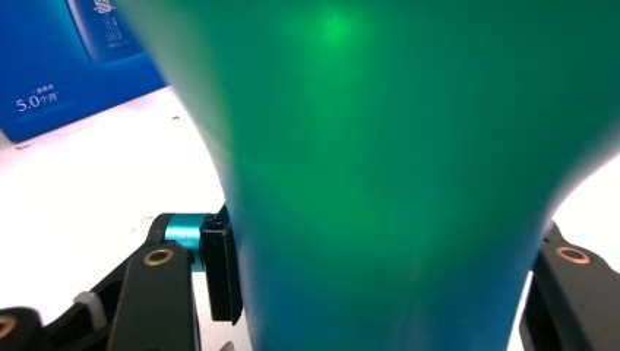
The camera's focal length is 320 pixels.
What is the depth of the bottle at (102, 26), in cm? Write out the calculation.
Real span: about 4.2 cm
Edges: (80, 36), (121, 19)
Span in the image = sqrt((121 - 80)^2 + (36 - 19)^2) = 44 px
Distance = focal length * real span / span in the image = 320 * 4.2 / 44 = 30.5 cm
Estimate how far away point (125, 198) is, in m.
0.223
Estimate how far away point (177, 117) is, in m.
0.317
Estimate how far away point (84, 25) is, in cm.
30.1
